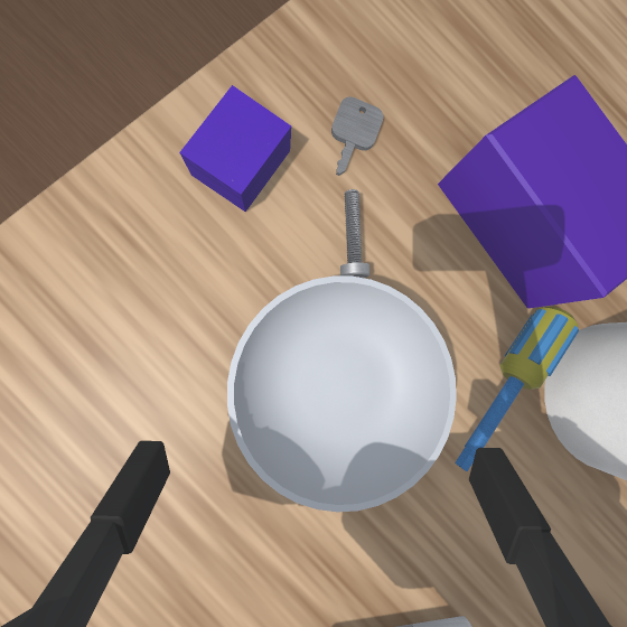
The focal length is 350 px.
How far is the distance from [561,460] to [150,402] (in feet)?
0.731

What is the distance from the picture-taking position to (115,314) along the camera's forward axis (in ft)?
0.582

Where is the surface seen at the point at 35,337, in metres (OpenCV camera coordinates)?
(-0.138, 0.012, 0.173)

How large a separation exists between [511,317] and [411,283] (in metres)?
0.061

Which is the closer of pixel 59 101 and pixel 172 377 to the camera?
pixel 172 377

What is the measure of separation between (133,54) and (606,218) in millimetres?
1106

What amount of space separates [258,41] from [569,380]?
0.820 feet

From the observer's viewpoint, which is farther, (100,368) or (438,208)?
(438,208)

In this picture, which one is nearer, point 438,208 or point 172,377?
point 172,377

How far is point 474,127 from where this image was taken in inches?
8.11

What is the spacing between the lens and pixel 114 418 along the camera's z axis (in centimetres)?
17.3

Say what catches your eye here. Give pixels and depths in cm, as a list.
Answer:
- bowl (342, 393): 18.1 cm
- block (237, 148): 16.8 cm
- screwdriver (524, 370): 17.4 cm
- bolt (353, 237): 18.1 cm
- key (355, 128): 19.5 cm

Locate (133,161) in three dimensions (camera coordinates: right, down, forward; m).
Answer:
(-0.095, -0.080, 0.185)

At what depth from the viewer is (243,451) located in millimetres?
152

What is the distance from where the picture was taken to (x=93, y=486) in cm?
16.9

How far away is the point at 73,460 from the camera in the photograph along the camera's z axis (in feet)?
0.556

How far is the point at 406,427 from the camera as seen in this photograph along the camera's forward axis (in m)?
0.176

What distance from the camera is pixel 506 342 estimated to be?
0.196 metres
